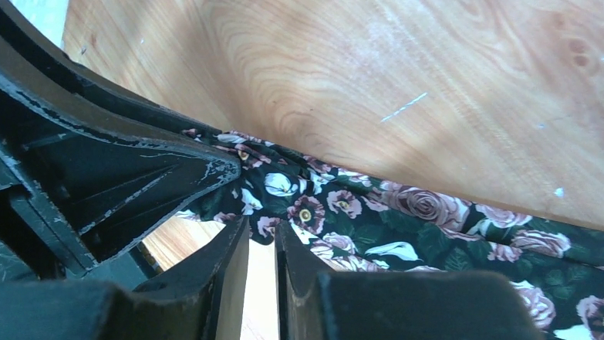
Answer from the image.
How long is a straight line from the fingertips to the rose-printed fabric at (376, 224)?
About 57 millimetres.
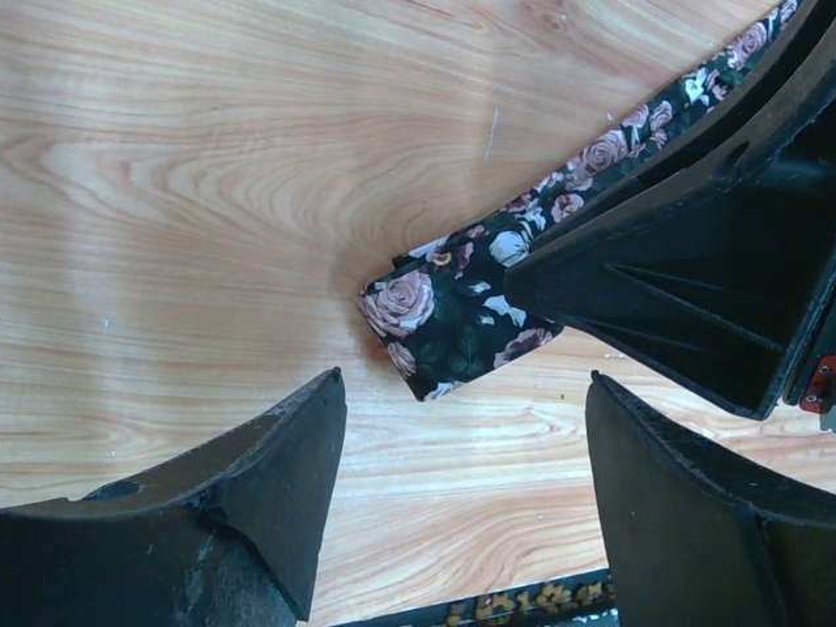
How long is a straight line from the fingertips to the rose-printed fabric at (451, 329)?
About 47 millimetres.
